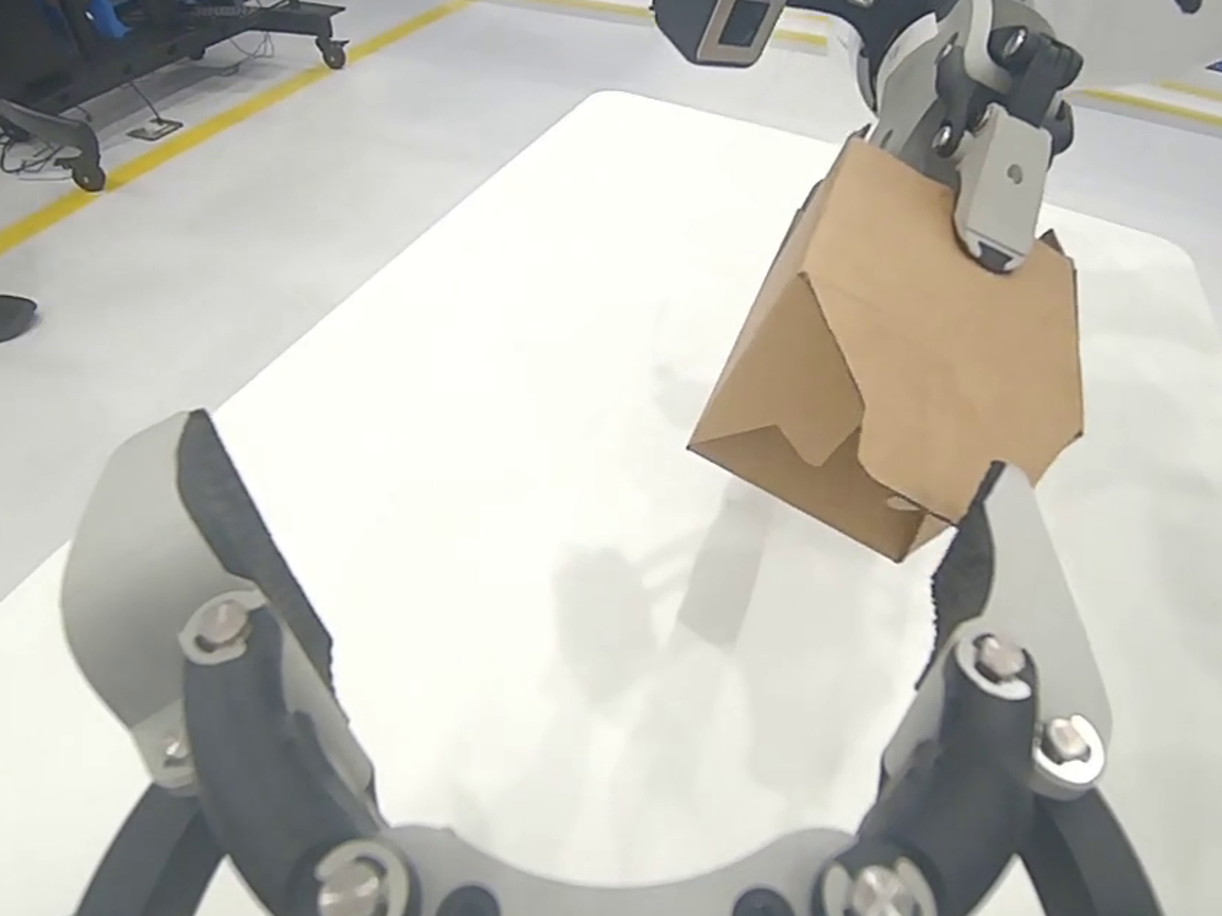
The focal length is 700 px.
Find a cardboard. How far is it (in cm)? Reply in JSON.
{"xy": [887, 365], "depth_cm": 16.5}
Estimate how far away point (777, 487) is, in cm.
22.7
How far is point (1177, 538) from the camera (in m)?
0.381
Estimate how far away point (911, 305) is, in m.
0.174
